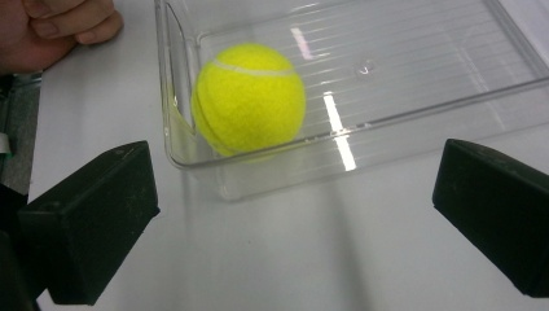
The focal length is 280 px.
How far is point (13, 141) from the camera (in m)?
1.027
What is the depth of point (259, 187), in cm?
19.1
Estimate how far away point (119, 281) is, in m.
0.177
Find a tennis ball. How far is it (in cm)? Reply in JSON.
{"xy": [249, 91], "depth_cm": 13.9}
